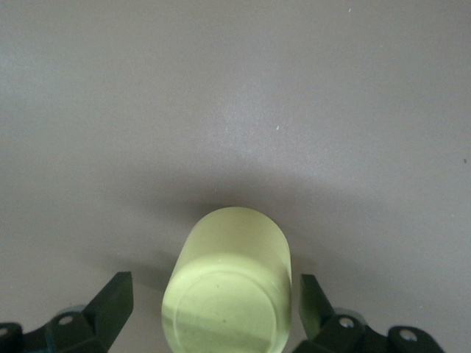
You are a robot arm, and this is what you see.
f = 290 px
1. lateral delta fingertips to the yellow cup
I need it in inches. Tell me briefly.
0.2 in to the right, roughly.
